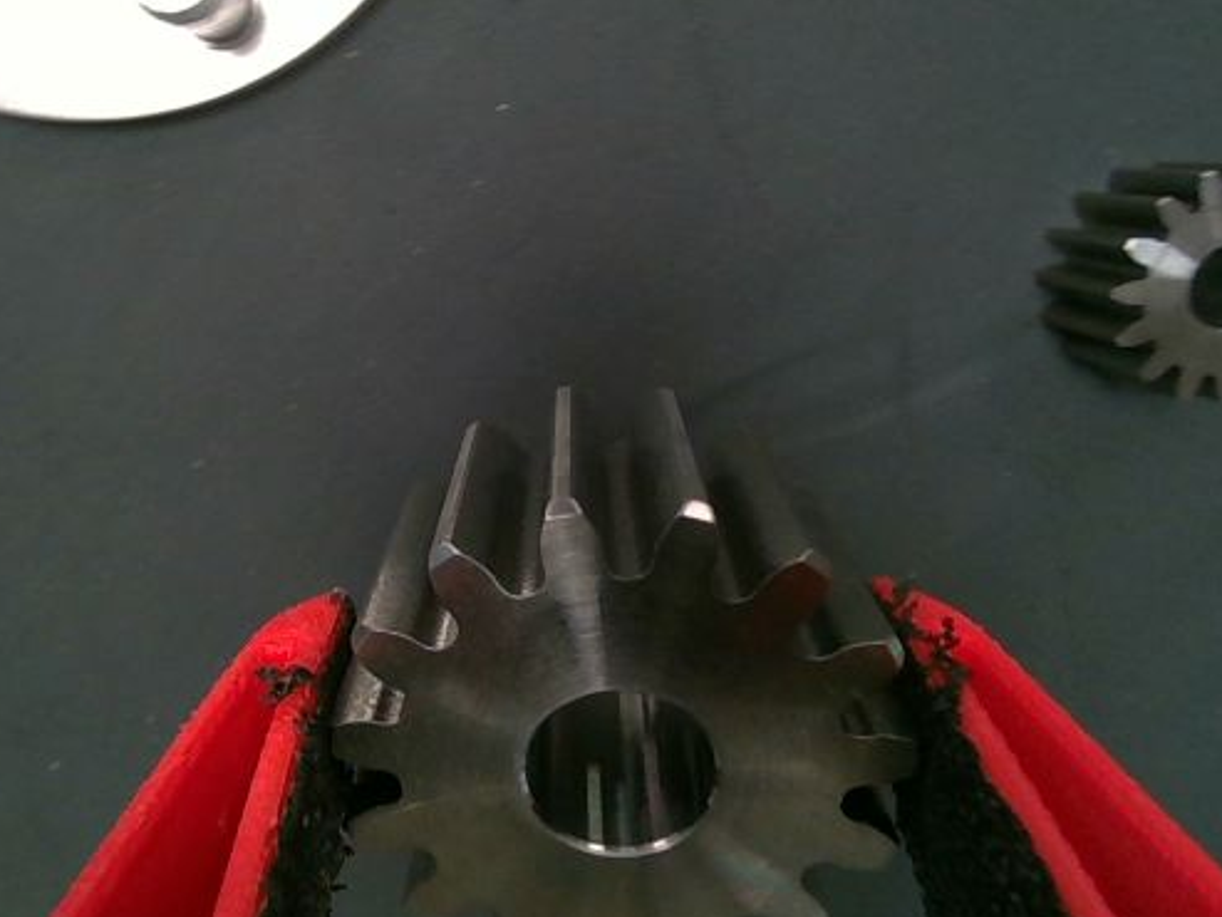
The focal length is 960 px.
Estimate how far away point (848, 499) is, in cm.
20.0
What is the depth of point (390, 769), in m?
0.08
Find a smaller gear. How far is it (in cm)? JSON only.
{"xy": [1178, 288], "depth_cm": 16.8}
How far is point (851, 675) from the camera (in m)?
0.08
